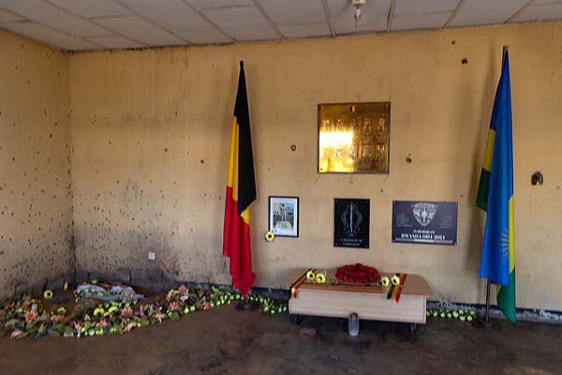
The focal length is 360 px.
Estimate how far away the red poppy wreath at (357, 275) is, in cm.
320.2
